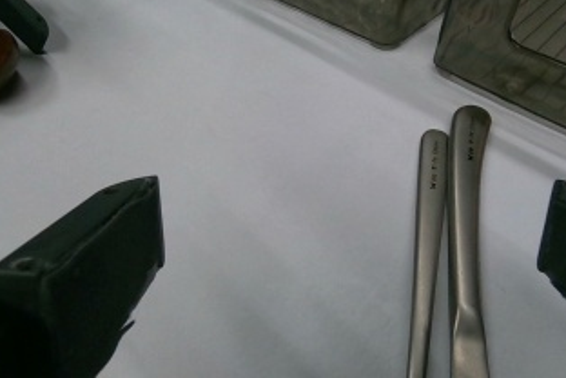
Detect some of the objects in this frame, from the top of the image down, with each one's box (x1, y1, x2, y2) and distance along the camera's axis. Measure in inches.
silver metal utensil handle: [448, 105, 492, 378]; 7.3 in
silver metal utensil handle: [406, 129, 448, 378]; 7.1 in

